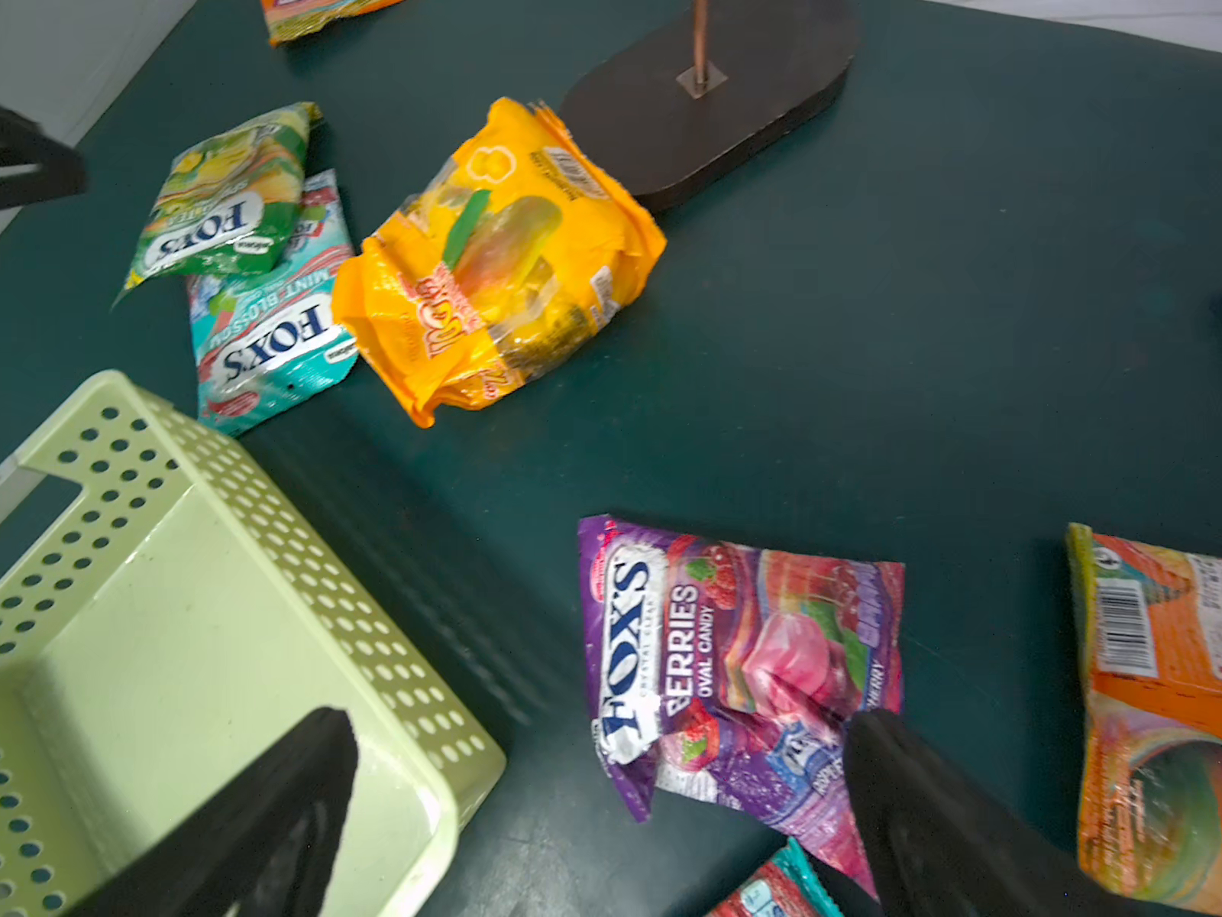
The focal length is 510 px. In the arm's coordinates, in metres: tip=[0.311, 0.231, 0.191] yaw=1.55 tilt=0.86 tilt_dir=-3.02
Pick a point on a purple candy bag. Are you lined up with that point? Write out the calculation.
Purple candy bag: pixel (738, 644)
Where the gripper would land if lowered straight down: (645, 702)
Gap right in the picture ≈ 0.041 m
Gap up in the picture ≈ 0.022 m
Picture right, in the arm's axes = (cos(yaw), sin(yaw)) = (cos(1.55), sin(1.55)) = (0.021, 1.000)
Picture up, in the arm's axes = (-sin(yaw), cos(yaw)) = (-1.000, 0.021)
Move = gap right × picture right + gap up × picture up = 0.041 × (0.021, 1.000) + 0.022 × (-1.000, 0.021) = (-0.021, 0.041) m
Goal = tip + move = (0.311, 0.231) + (-0.021, 0.041) = (0.290, 0.272) m
Distance to move = √((-0.021)² + 0.041²) = 0.046 m
Lined up (within 0.02 m)? 0.046 ≥ 0.02, so no
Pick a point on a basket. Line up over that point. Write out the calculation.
Basket: pixel (51, 711)
Where the gripper would land if lowered straight down: (645, 702)
Gap right in the picture ≈ -0.368 m
Gap up in the picture ≈ -0.013 m
Picture right, in the arm's axes = (cos(yaw), sin(yaw)) = (cos(1.55), sin(1.55)) = (0.021, 1.000)
Picture up, in the arm's axes = (-sin(yaw), cos(yaw)) = (-1.000, 0.021)
Move = gap right × picture right + gap up × picture up = -0.368 × (0.021, 1.000) + (-0.013) × (-1.000, 0.021) = (0.005, -0.368) m
Goal = tip + move = (0.311, 0.231) + (0.005, -0.368) = (0.316, -0.137) m
Distance to move = √(0.005² + (-0.368)²) = 0.368 m
Lined up before the move (within 0.02 m)? 0.368 ≥ 0.02, so no
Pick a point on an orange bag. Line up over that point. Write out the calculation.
Orange bag: pixel (505, 262)
Where the gripper would land if lowered straight down: (645, 702)
Gap right in the picture ≈ -0.068 m
Gap up in the picture ≈ 0.206 m
Picture right, in the arm's axes = (cos(yaw), sin(yaw)) = (cos(1.55), sin(1.55)) = (0.021, 1.000)
Picture up, in the arm's axes = (-sin(yaw), cos(yaw)) = (-1.000, 0.021)
Move = gap right × picture right + gap up × picture up = -0.068 × (0.021, 1.000) + 0.206 × (-1.000, 0.021) = (-0.207, -0.064) m
Goal = tip + move = (0.311, 0.231) + (-0.207, -0.064) = (0.104, 0.167) m
Distance to move = √((-0.207)² + (-0.064)²) = 0.217 m
Lined up before the move (within 0.02 m)? 0.217 ≥ 0.02, so no
